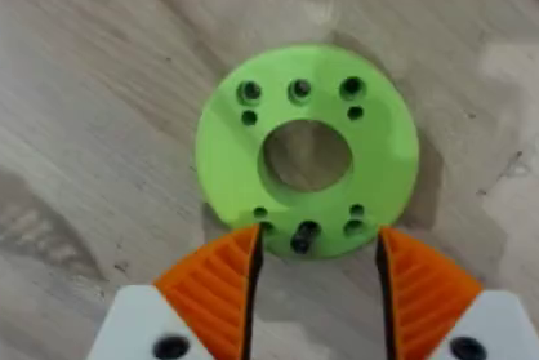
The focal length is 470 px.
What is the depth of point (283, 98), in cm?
17.3
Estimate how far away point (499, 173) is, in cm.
20.2
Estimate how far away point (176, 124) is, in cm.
20.1
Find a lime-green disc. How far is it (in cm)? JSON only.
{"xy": [307, 81], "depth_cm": 17.5}
